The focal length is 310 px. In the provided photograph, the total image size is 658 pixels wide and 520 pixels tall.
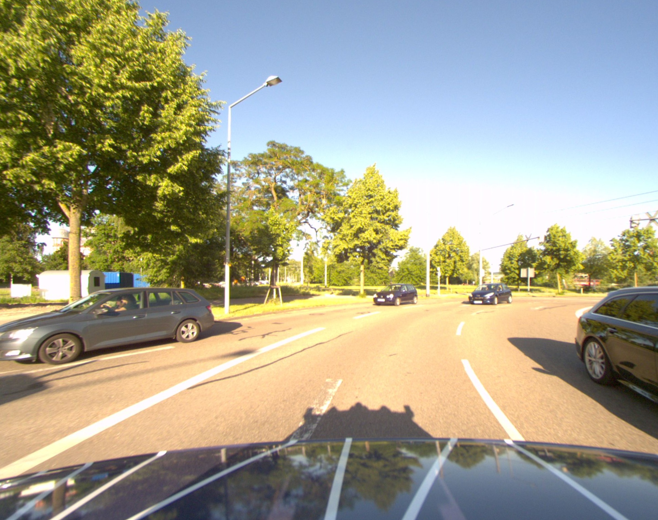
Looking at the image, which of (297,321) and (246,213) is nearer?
(297,321)

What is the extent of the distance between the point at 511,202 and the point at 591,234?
1012 inches

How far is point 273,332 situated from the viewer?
10.4m

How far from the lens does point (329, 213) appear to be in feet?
85.7

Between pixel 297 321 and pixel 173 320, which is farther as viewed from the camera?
pixel 297 321

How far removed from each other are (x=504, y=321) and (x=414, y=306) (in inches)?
317

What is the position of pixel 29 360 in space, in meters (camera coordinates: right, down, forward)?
(-5.32, 1.81, 5.80)

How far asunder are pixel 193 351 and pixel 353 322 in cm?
615

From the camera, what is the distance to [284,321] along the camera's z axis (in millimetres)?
13263

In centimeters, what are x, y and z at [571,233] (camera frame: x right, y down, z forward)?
(3097, -342, 3784)

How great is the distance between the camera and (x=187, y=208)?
38.8 feet

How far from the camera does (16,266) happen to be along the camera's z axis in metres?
35.1

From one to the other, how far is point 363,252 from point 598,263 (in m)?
44.4

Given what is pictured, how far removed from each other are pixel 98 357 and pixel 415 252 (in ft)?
226

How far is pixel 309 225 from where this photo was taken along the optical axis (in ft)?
102

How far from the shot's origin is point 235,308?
57.4 feet

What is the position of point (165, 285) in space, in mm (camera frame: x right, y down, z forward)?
(-13801, 2237, 27506)

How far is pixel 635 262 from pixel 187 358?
53.3 m

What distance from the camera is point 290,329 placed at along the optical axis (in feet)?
35.6

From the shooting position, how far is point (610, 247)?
45010 mm

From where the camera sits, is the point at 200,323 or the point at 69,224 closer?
the point at 200,323

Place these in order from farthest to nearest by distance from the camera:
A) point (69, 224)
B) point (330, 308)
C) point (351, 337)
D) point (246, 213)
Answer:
point (246, 213) → point (330, 308) → point (69, 224) → point (351, 337)

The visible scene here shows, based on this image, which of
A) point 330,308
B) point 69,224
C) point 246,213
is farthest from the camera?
point 246,213
